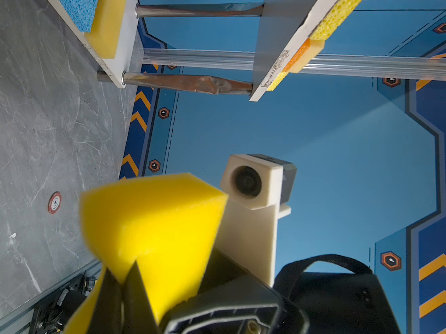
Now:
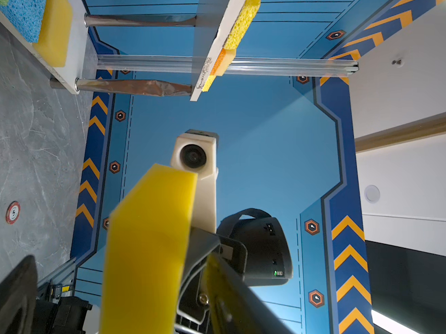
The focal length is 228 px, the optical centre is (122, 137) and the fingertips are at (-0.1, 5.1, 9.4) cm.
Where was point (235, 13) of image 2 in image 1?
out of view
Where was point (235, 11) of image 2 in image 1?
out of view
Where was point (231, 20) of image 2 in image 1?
[329, 1]
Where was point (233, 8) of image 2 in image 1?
out of view
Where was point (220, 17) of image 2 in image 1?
out of view
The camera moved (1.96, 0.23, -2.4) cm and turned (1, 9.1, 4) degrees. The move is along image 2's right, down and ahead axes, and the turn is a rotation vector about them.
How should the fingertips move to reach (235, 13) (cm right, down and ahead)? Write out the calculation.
Same point in image 1: out of view, so can't triangulate
Estimated depth ≈ 24.1 cm
Right of the camera ≈ 11.9 cm
Down from the camera ≈ -12.3 cm
From the fingertips = (right, down, depth) − fingertips = (11.9, -12.3, 24.1) − (-0.1, 5.1, 9.4) = (12.0, -17.4, 14.7) cm
Would closing now pinch that exact spot? no
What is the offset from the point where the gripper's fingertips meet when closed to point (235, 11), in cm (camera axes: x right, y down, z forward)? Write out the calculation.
Same point in image 1: out of view, so can't triangulate
Estimated depth ≈ 23.8 cm
Right of the camera ≈ 11.8 cm
Down from the camera ≈ -12.3 cm
From the fingertips = (right, down, depth) − fingertips = (11.8, -12.3, 23.8) − (-0.1, 5.1, 9.4) = (11.9, -17.4, 14.4) cm
Would closing now pinch that exact spot? no
